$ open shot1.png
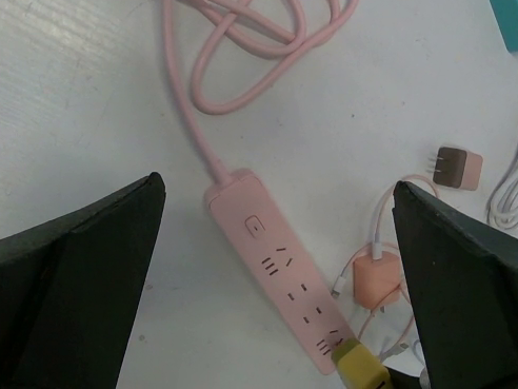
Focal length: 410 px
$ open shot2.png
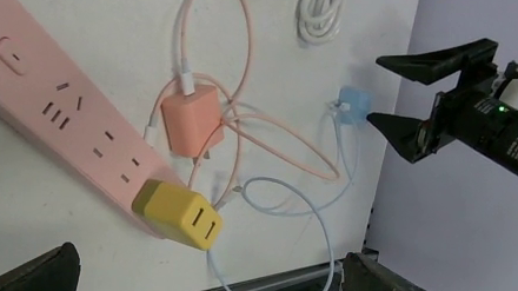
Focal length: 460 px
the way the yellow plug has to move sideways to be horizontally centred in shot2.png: right.
